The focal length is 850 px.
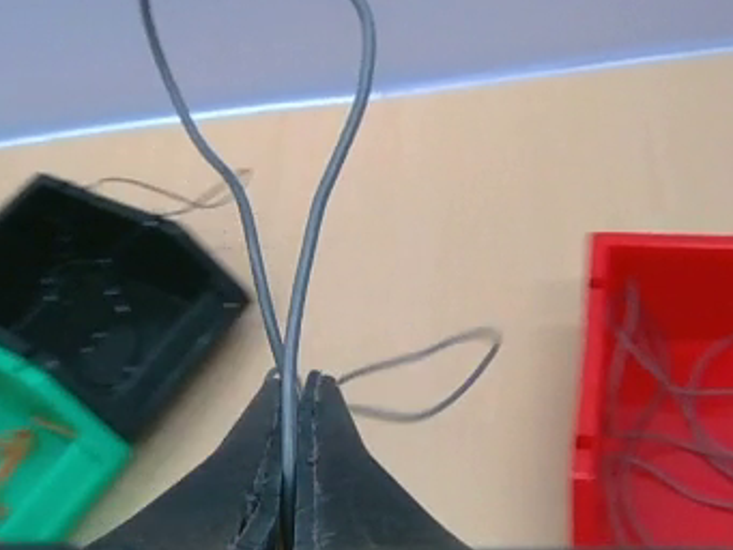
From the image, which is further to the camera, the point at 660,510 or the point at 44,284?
the point at 44,284

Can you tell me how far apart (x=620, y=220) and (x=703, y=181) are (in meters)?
0.062

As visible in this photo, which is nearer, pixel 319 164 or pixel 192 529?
pixel 192 529

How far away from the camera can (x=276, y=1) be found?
0.639m

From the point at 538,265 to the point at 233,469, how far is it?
1.493 feet

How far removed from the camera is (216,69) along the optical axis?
690mm

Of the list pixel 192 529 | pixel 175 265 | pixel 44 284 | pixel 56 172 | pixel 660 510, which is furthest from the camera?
pixel 56 172

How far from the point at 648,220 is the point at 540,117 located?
0.421ft

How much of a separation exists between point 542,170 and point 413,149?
0.099 m

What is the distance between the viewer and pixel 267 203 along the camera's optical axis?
62.8 centimetres

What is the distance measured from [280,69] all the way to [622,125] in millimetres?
269

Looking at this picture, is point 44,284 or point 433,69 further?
point 433,69

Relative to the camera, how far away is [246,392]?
0.520 meters

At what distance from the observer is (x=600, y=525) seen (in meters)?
0.384

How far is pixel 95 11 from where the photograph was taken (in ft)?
2.149

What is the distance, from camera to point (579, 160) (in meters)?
0.590

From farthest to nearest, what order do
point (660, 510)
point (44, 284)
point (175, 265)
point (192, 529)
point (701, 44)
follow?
point (701, 44) → point (44, 284) → point (175, 265) → point (660, 510) → point (192, 529)

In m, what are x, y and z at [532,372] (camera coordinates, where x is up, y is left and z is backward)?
(-0.056, -0.094, -0.487)

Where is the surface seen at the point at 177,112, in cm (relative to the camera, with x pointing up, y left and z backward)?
(14.0, 16.3, -72.8)

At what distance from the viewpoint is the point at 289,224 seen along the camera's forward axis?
23.92 inches

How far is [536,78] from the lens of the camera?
65.8 cm

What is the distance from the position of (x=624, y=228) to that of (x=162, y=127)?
39.1cm

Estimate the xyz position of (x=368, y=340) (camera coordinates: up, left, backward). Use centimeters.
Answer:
(-4.0, -0.1, -52.6)
